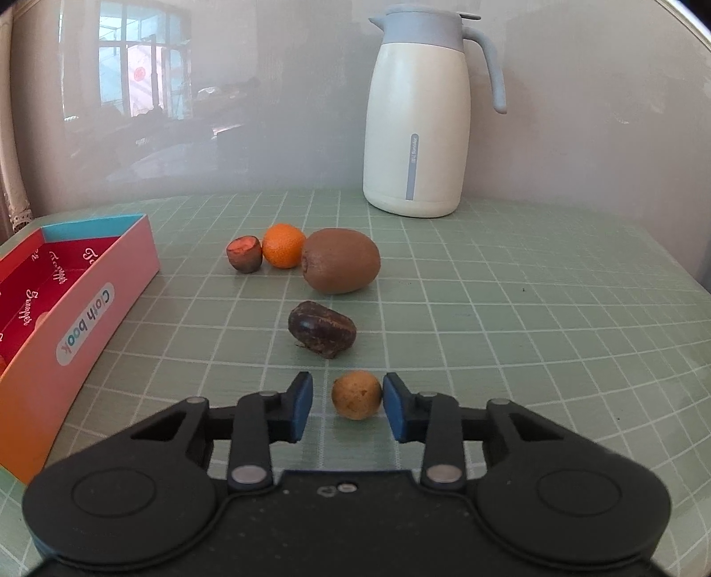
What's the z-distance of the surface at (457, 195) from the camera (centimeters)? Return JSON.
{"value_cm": 38.4}
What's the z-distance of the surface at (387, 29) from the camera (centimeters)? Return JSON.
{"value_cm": 28.6}
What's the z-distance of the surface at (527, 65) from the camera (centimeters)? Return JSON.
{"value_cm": 35.3}
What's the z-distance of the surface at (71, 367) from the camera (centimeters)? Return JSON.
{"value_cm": 15.3}
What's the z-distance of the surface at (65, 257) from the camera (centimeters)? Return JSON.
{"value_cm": 26.6}
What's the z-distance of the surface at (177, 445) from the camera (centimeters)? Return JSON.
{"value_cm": 6.2}
